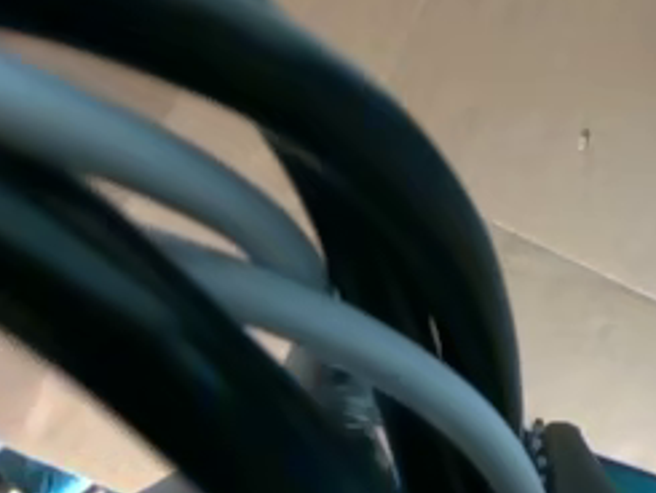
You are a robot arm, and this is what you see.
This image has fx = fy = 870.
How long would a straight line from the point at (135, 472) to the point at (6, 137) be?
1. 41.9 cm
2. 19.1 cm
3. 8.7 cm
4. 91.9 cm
4.
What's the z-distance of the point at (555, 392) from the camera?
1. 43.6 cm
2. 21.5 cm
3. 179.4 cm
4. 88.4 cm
4.
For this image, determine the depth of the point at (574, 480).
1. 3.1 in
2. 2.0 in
1.
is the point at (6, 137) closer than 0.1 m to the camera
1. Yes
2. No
1.
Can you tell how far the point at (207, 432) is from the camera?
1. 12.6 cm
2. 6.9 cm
2.
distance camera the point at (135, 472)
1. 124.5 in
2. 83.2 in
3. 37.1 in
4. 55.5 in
3.
